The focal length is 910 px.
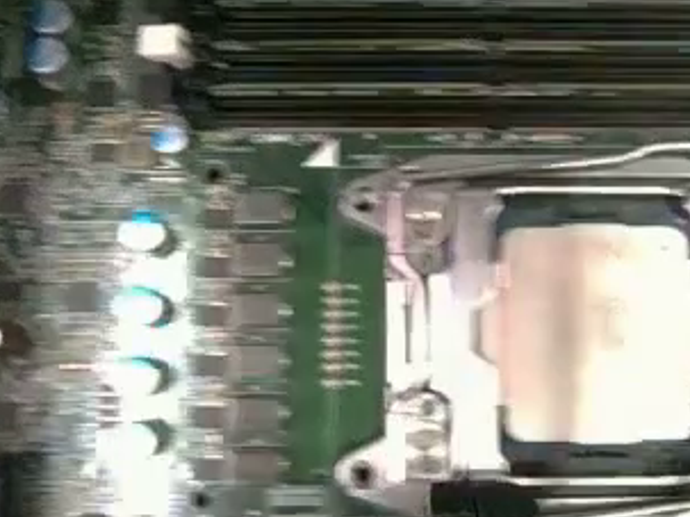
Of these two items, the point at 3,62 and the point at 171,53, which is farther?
the point at 3,62

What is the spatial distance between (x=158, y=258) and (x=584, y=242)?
0.289ft

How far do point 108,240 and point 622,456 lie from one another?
0.114m

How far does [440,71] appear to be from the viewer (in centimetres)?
19.4

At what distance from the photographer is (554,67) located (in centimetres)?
19.2

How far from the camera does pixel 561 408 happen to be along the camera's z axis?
0.178m

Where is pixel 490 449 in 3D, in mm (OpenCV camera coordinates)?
(29, 37, 179)

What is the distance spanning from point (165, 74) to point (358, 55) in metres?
0.042

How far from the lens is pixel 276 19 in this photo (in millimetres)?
195

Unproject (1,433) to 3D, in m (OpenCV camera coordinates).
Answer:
(-0.069, 0.035, 0.190)

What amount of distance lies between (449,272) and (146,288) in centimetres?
6.1

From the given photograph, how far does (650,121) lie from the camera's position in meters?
0.190

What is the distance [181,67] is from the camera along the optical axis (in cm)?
18.5

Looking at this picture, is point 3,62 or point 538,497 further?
point 3,62

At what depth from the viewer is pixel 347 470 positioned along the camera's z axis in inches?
7.30

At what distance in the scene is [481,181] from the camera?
7.42 inches

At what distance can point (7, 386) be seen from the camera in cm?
19.2

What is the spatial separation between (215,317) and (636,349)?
0.280 ft

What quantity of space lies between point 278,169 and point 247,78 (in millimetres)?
21

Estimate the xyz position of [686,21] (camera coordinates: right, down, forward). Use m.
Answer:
(0.076, -0.052, 0.192)
